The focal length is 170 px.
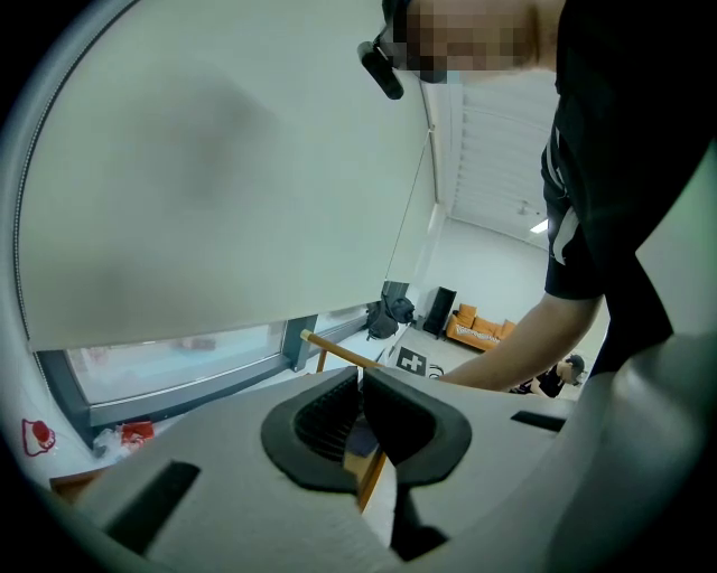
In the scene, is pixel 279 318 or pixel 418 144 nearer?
pixel 279 318

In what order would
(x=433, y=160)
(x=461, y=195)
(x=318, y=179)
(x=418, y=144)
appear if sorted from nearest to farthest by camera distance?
1. (x=318, y=179)
2. (x=418, y=144)
3. (x=433, y=160)
4. (x=461, y=195)

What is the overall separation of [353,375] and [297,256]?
0.492 meters

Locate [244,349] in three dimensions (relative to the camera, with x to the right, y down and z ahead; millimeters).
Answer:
(-551, 325, 709)

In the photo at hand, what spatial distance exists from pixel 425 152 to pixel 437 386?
7.198 ft

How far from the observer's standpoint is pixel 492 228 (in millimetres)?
3294

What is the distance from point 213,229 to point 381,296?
144.3 cm

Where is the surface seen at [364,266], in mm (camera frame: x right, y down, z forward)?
(43, -101, 1011)

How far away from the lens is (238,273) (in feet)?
1.197

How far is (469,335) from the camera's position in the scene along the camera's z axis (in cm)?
313.2

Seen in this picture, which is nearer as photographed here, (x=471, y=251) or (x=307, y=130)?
(x=307, y=130)

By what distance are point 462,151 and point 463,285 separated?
9.231 ft

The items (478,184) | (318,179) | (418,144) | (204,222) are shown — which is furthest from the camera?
(478,184)

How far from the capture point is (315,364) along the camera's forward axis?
902 millimetres

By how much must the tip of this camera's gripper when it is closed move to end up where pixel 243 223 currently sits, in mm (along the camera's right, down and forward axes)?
(-274, -195, 230)

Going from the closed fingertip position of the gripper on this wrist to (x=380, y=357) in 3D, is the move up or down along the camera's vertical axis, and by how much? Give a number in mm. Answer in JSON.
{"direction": "down", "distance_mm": 539}

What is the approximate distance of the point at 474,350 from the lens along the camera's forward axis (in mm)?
3156

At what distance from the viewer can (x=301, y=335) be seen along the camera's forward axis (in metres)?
0.489

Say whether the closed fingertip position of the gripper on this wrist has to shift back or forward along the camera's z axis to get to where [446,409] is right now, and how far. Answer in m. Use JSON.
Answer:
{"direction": "back", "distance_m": 0.055}

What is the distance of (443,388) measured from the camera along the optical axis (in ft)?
0.232

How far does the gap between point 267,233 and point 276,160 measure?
190 millimetres

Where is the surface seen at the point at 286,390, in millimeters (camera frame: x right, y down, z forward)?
(-36, 54, 73)

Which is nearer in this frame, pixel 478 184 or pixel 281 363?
pixel 281 363

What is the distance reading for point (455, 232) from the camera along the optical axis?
368.0 cm

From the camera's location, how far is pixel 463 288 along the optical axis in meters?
3.612

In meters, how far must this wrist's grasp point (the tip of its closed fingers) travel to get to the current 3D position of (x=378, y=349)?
1.405

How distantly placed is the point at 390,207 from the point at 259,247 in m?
0.941
